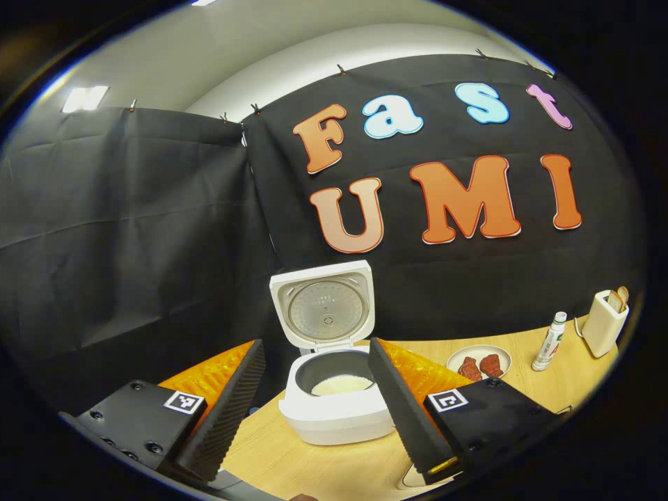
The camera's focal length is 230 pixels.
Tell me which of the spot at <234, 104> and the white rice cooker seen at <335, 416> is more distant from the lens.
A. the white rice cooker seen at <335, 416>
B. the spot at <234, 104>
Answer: B
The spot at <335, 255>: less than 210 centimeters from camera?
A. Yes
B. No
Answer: A
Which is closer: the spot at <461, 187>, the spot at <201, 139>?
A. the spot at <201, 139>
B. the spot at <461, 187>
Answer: B
